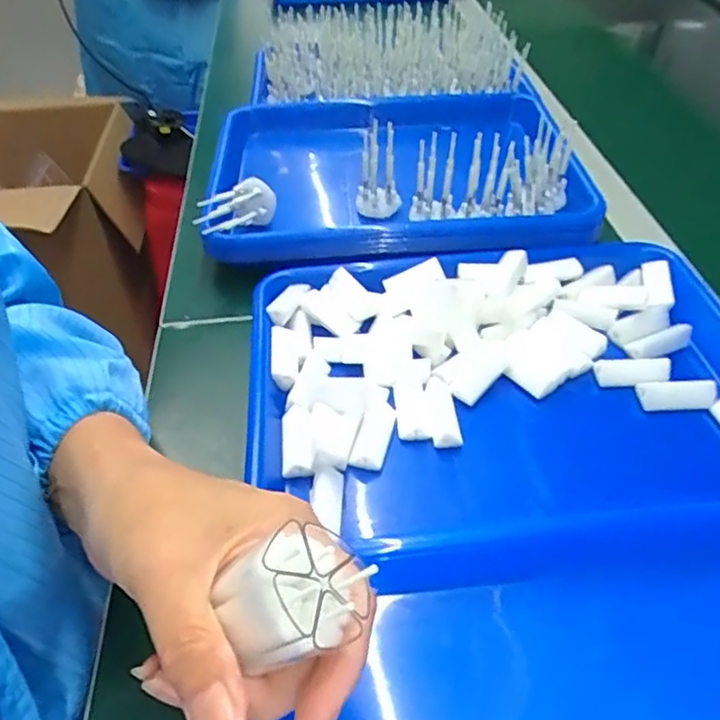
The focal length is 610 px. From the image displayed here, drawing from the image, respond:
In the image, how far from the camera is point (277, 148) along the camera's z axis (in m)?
0.635

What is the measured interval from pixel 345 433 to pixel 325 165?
34.8 centimetres

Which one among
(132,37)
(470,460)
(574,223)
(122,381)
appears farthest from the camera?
(132,37)

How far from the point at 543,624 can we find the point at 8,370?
27.5cm

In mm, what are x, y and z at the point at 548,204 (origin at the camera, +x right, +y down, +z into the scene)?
(156, -129, 503)

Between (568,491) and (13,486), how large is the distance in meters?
0.274

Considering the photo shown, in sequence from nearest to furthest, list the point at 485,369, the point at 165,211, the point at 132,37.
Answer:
the point at 485,369 → the point at 165,211 → the point at 132,37

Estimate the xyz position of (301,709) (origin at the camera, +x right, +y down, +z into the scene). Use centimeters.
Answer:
(-1.9, 11.0, 19.2)

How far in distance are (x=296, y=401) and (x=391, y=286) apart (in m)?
0.123

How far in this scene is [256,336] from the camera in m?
0.431

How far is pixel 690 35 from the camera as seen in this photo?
1043mm

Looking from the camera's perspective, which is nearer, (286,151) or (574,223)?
(574,223)

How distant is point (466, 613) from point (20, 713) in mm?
201

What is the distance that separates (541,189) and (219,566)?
404mm

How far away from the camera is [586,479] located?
34.9cm

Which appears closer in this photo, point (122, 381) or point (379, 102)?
point (122, 381)

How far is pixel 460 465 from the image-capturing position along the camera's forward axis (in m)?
0.368

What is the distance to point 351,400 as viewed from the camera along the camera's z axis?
0.374m

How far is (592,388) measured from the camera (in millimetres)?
411

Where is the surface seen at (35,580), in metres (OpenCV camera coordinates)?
(-0.125, 0.085, 0.233)

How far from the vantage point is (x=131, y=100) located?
55.37 inches

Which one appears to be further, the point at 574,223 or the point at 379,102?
the point at 379,102

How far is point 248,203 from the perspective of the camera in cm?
50.5
